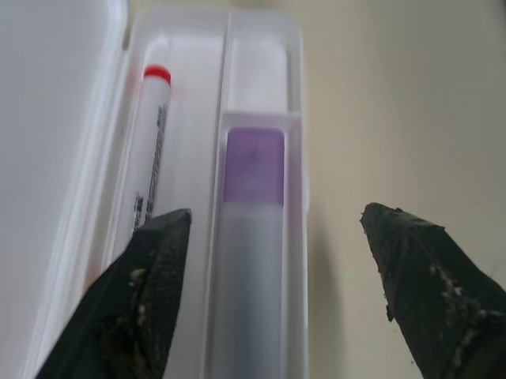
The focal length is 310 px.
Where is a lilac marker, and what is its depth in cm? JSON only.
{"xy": [247, 332], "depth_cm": 12.8}
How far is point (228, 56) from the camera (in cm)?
17.0
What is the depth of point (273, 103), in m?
0.162
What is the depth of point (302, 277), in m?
0.133
